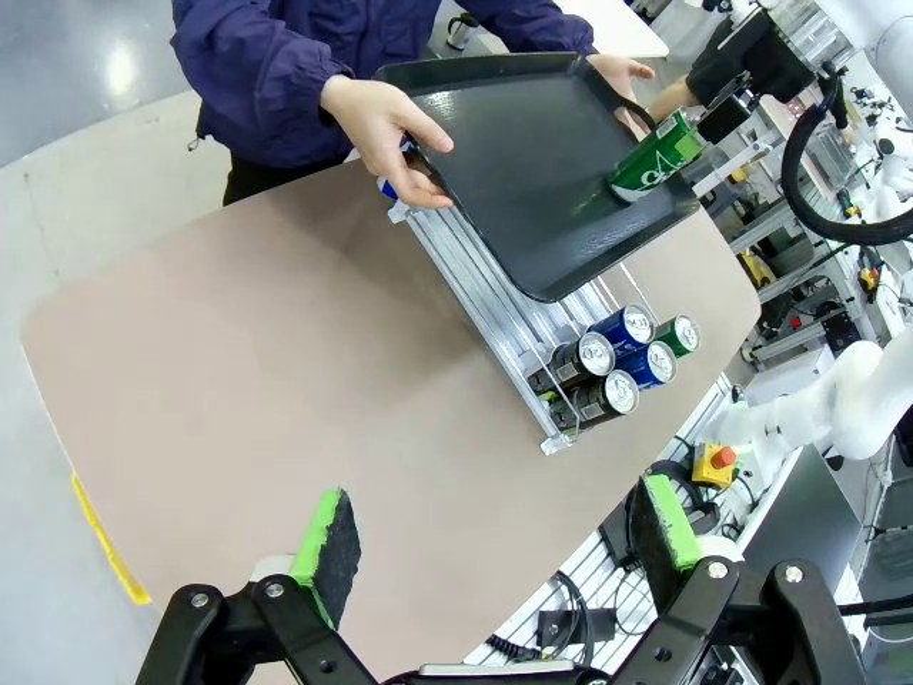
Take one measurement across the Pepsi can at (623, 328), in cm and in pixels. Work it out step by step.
Real size ≈ 4.9 cm
Opposite edges: (614, 312), (634, 348)
Size in pixels = √((634 − 614)² + (348 − 312)²) = 41 px
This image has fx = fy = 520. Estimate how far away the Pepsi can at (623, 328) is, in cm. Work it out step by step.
Distance = focal length × real size ÷ size in pixels = 520 × 4.9 ÷ 41 = 62.1 cm
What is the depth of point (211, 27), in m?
0.445
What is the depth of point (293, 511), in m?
0.498
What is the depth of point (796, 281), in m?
2.025
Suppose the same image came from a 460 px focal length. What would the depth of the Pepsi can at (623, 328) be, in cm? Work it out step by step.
Distance = focal length × real size ÷ size in pixels = 460 × 4.9 ÷ 41 = 55.0 cm
